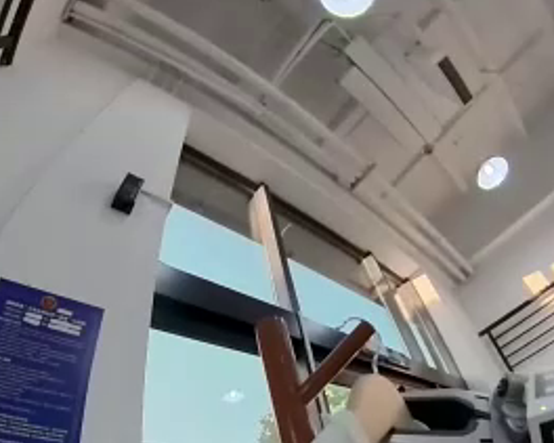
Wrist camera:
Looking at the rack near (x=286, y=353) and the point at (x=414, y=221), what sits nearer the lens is the rack near (x=286, y=353).
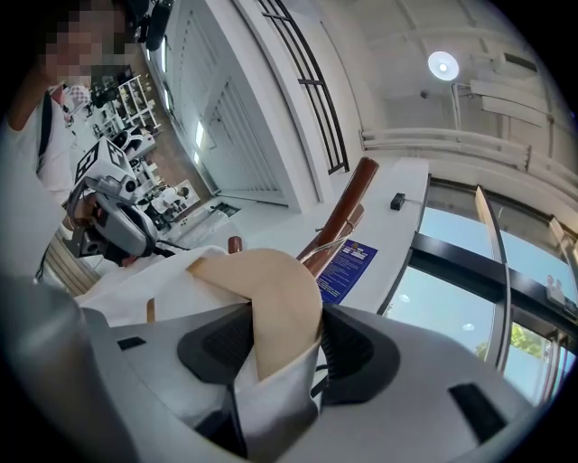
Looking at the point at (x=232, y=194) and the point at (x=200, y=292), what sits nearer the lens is the point at (x=200, y=292).
